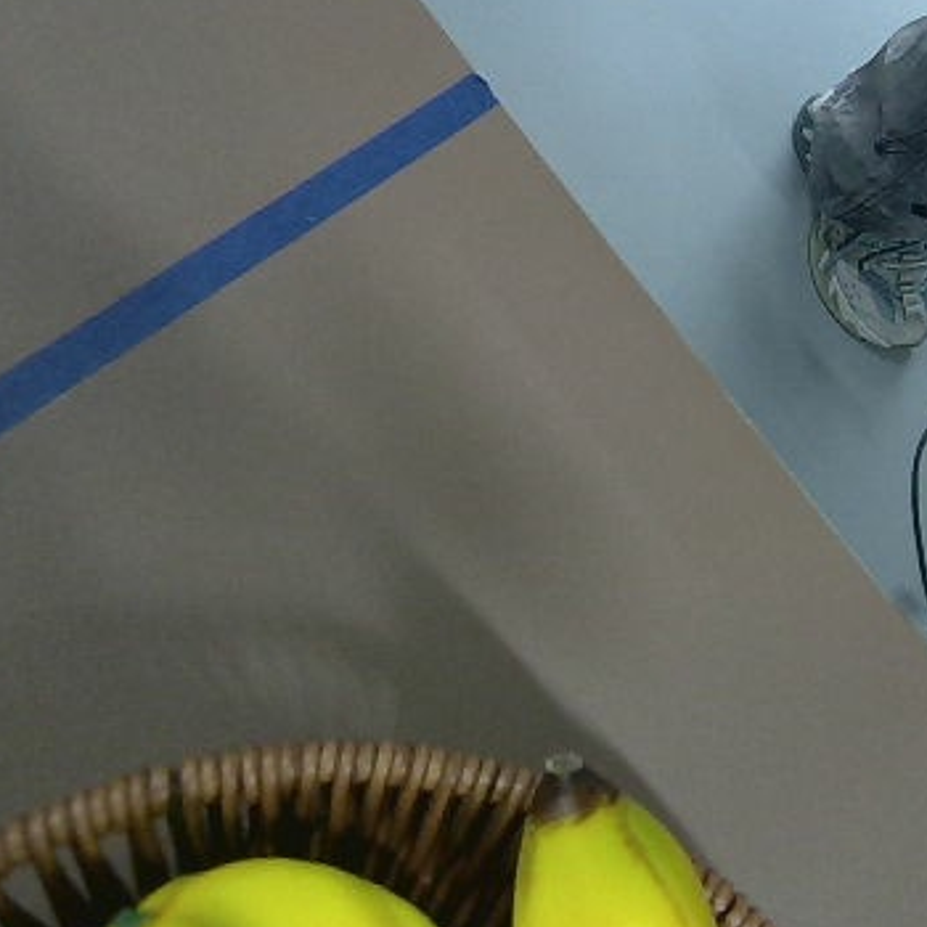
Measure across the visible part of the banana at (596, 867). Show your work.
Real size ≈ 2.8 cm
Edges: (520, 867), (692, 867)
Size in the image = 692 − 520 = 172 px
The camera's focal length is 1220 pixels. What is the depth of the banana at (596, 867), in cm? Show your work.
Depth = focal length × real size / size in the image = 1220 × 2.8 / 172 = 19.9 cm
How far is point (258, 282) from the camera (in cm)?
26.7
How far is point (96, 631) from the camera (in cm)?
24.1
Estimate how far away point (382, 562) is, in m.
0.26
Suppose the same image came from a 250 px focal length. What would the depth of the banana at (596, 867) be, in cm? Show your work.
Depth = focal length × real size / size in the image = 250 × 2.8 / 172 = 4.1 cm
